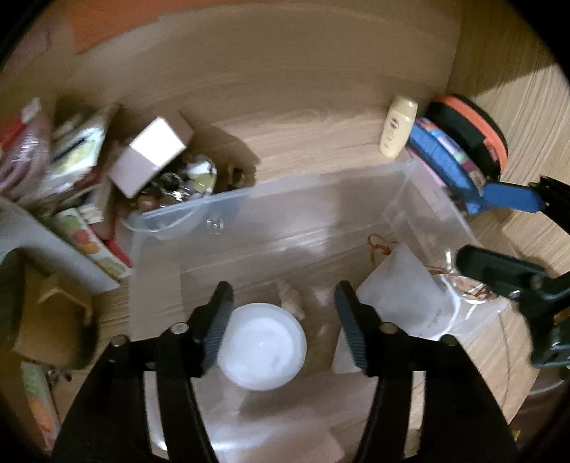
Query: If I'm looking through this camera, how far away is the round white jar at [262, 346]? Measure in centimeters. Format: JSON
Result: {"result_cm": 13.4}
Query: If I'm looking through this camera, how far away is the cream bottle at [397, 128]? Measure in centimeters. Format: JSON
Result: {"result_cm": 26.5}
Query: If I'm looking through this camera, how far away is the pinkish box at [150, 157]? Measure in centimeters. Format: JSON
Result: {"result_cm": 14.7}
Query: If I'm looking through this camera, how far away is the blue patterned pouch at [449, 160]? Measure in centimeters. Format: JSON
Result: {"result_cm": 22.7}
Query: If I'm looking through this camera, how far away is the surface at [198, 268]? Measure in centimeters. Format: JSON
Result: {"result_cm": 20.1}
Query: If I'm looking through this camera, how far away is the surface at [314, 56]? Measure in centimeters. Format: JSON
Result: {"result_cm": 18.8}
Query: camera to the surface at [125, 296] distance pls
Measure in centimeters. Format: JSON
Result: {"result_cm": 17.8}
